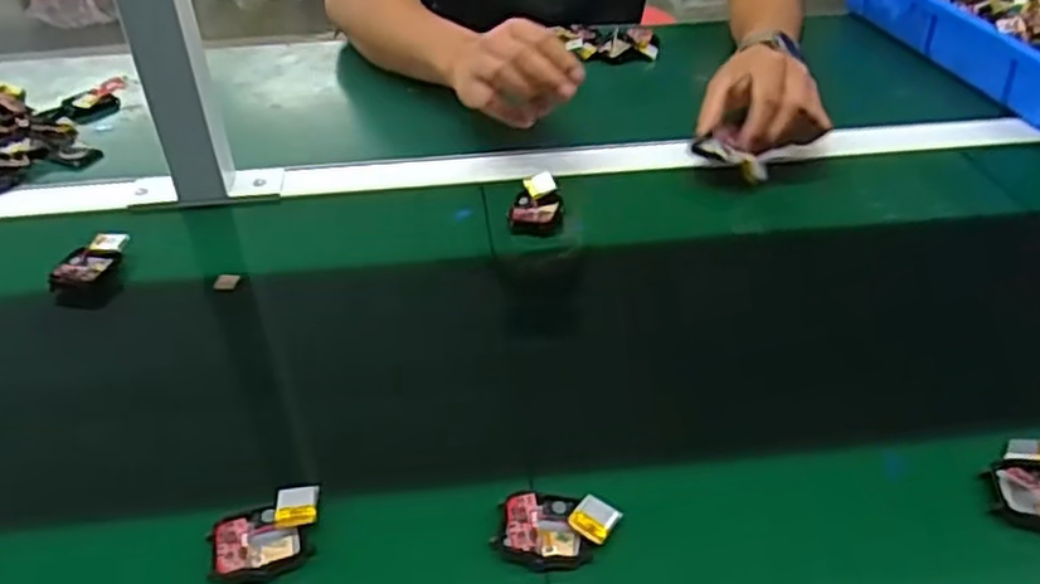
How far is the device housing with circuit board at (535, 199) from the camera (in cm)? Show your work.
Endpoints: (542, 171), (542, 235)
True size ~ 4.9 cm
Size in the image = 235 - 171 = 64 px
Focal length ~ 820 px
Distance = focal length * true size / size in the image = 820 * 4.9 / 64 = 62.8 cm
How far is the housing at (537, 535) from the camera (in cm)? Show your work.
Endpoints: (492, 544), (591, 544)
True size ~ 4.9 cm
Size in the image = 591 - 492 = 99 px
Distance = focal length * true size / size in the image = 820 * 4.9 / 99 = 40.6 cm
